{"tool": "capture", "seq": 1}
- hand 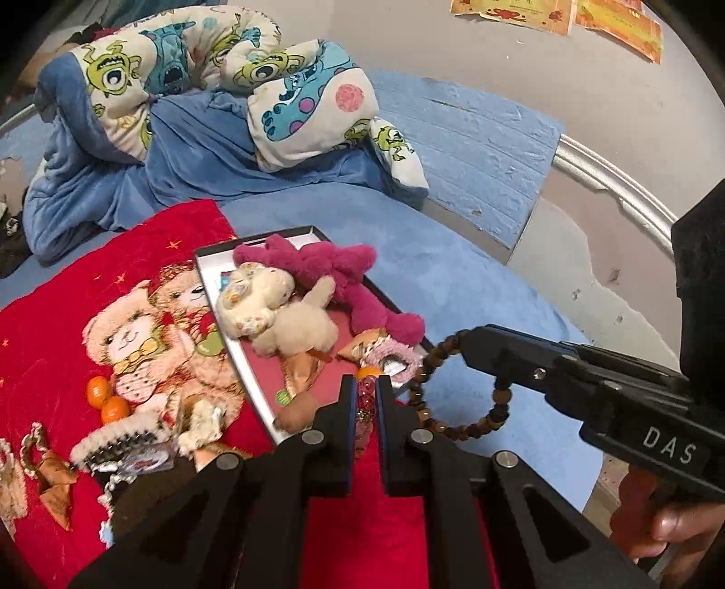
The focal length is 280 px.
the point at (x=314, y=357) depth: 27.6 cm
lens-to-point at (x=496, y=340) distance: 10.8 cm
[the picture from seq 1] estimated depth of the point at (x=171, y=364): 26.5 cm
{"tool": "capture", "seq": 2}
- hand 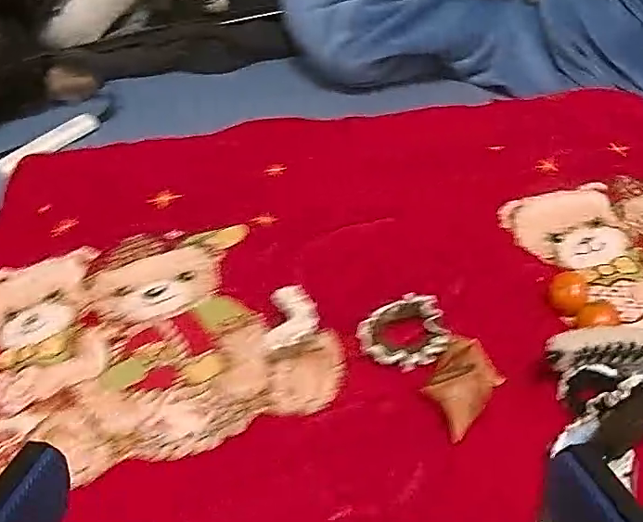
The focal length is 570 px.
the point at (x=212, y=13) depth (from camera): 97.2 cm
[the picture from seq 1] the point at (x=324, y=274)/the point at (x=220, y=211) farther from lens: the point at (x=220, y=211)
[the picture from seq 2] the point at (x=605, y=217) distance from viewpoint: 56.4 cm
